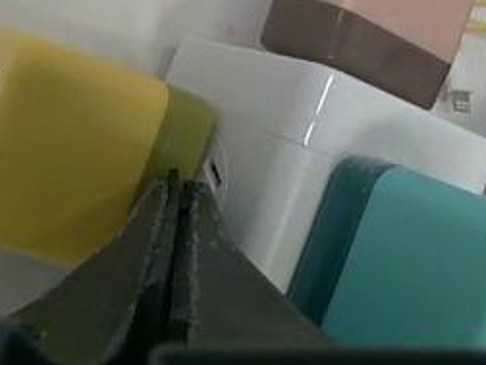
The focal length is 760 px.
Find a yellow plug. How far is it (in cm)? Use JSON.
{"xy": [62, 132], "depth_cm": 14.1}
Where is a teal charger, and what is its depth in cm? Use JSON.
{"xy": [415, 261], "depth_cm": 12.7}
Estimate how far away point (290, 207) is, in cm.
14.1
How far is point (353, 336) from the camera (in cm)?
13.2
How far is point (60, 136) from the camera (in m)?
0.141
